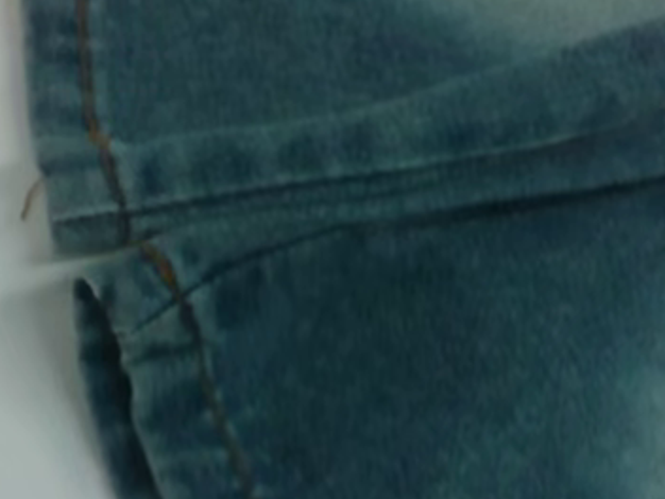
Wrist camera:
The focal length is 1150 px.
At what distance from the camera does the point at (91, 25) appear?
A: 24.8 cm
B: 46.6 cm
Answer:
A
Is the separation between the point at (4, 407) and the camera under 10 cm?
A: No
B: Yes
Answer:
A
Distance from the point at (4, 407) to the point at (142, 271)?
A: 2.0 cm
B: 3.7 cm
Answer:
B
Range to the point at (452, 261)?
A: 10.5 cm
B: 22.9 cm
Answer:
B
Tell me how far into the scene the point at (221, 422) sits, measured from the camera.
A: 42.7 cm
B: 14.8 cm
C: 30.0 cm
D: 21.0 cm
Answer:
D
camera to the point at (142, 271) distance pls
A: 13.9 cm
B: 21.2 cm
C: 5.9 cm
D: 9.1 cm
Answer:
B
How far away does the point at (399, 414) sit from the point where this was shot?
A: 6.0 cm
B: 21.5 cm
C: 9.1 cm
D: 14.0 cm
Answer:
B
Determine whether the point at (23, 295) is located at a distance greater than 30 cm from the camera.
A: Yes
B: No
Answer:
B
